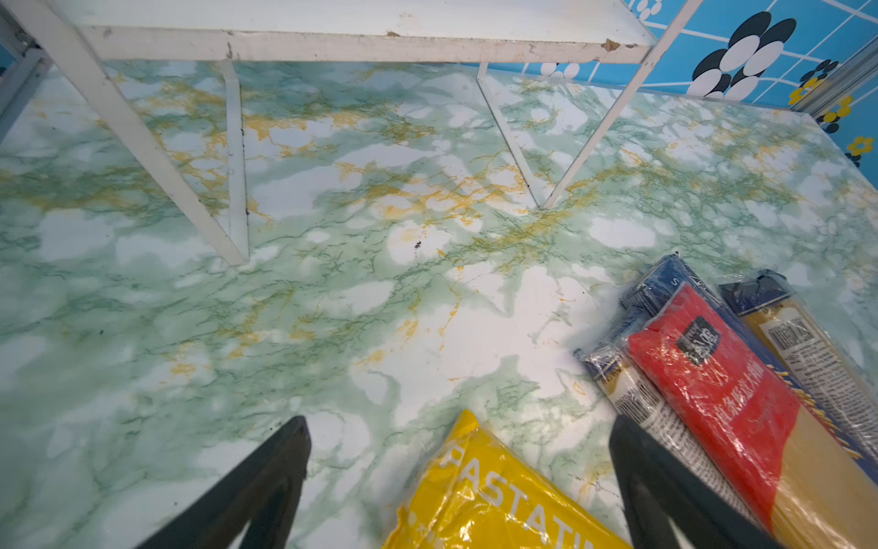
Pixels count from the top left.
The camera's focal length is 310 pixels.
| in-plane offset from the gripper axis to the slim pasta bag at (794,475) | 21 centimeters right and 12 centimeters down |
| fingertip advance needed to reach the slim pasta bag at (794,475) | 5 centimeters |
